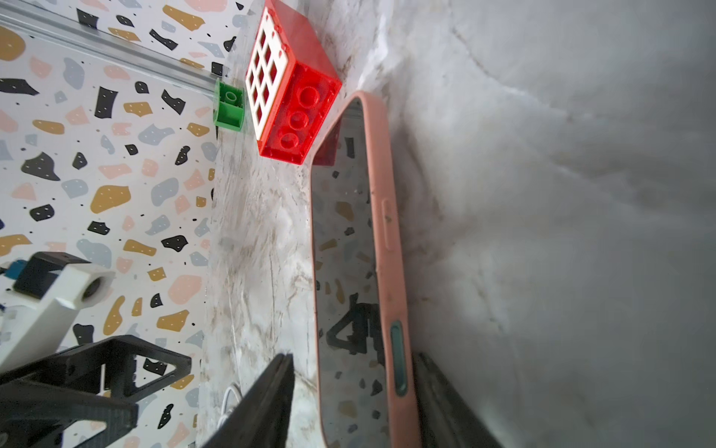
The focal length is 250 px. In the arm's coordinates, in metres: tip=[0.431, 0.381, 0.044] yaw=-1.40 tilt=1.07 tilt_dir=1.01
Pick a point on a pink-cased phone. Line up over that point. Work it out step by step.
Pink-cased phone: at (356, 419)
Going straight down, the gripper lands at: (394, 354)
Offset right in the picture ≈ -0.016 m
Offset up in the picture ≈ -0.028 m
Picture right, in the arm's axes = (cos(yaw), sin(yaw)) = (cos(-1.40), sin(-1.40)) = (0.170, -0.985)
Picture up, in the arm's axes = (-sin(yaw), cos(yaw)) = (0.985, 0.170)
Move = offset right × picture right + offset up × picture up = -0.016 × (0.170, -0.985) + (-0.028) × (0.985, 0.170) = (-0.030, 0.011) m
Goal = tip + move = (0.431, 0.381) + (-0.030, 0.011) = (0.401, 0.392) m
Distance to move = √((-0.030)² + 0.011²) = 0.032 m
Lined up before moving (within 0.02 m)? 0.032 ≥ 0.02, so no
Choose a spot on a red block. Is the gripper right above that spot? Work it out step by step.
Red block: at (294, 84)
Going straight down, the gripper lands at: (394, 354)
Offset right in the picture ≈ -0.044 m
Offset up in the picture ≈ 0.131 m
Picture right, in the arm's axes = (cos(yaw), sin(yaw)) = (cos(-1.40), sin(-1.40)) = (0.170, -0.985)
Picture up, in the arm's axes = (-sin(yaw), cos(yaw)) = (0.985, 0.170)
Move = offset right × picture right + offset up × picture up = -0.044 × (0.170, -0.985) + 0.131 × (0.985, 0.170) = (0.122, 0.066) m
Goal = tip + move = (0.431, 0.381) + (0.122, 0.066) = (0.553, 0.447) m
Distance to move = √(0.122² + 0.066²) = 0.139 m
Lined up (within 0.02 m)? 0.139 ≥ 0.02, so no
